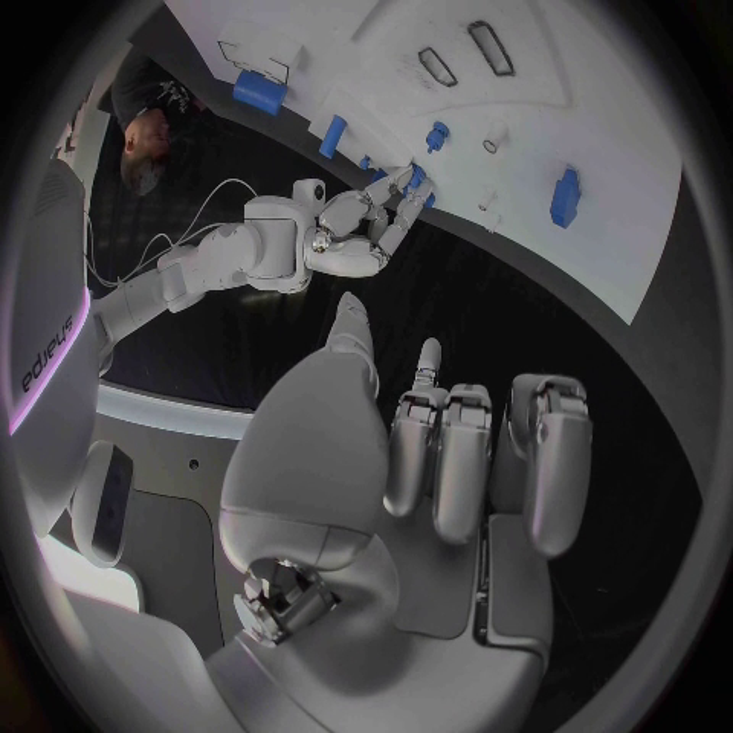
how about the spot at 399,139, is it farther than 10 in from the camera No.
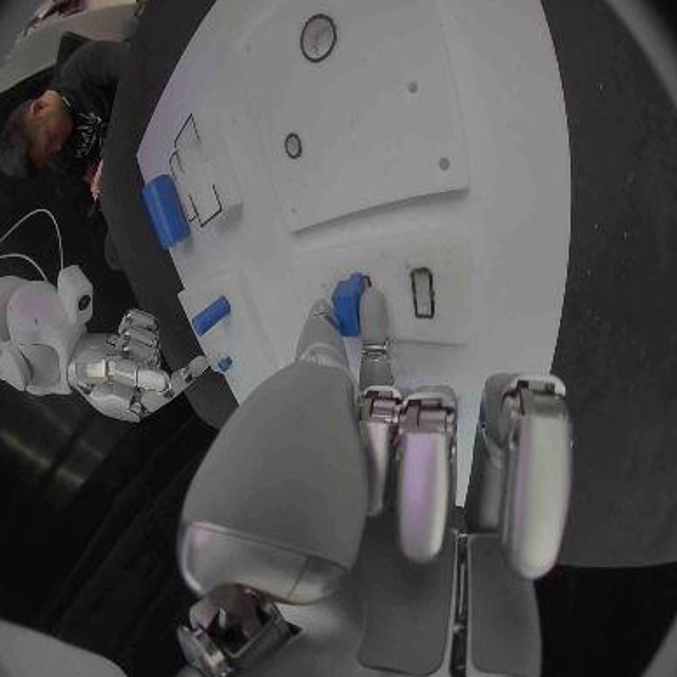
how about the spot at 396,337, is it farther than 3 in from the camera Yes.
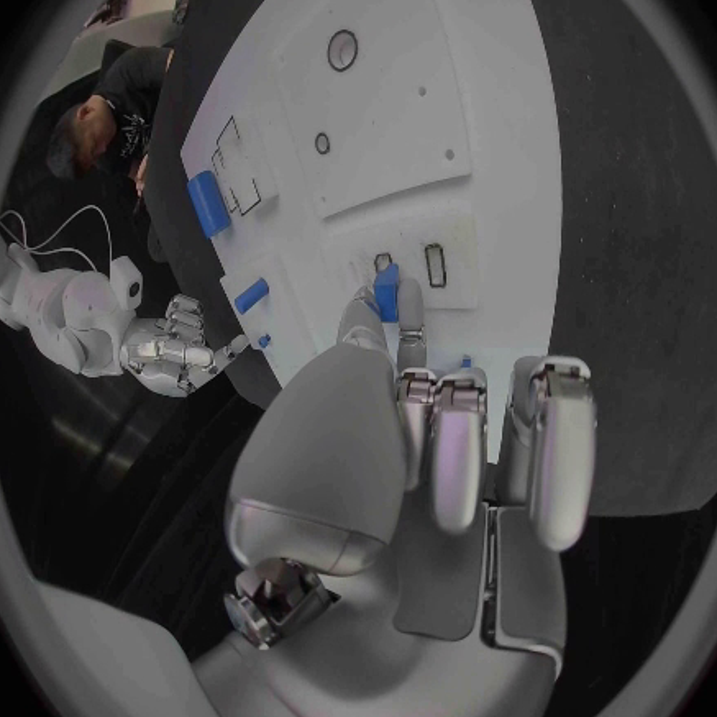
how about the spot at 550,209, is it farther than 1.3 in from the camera Yes.
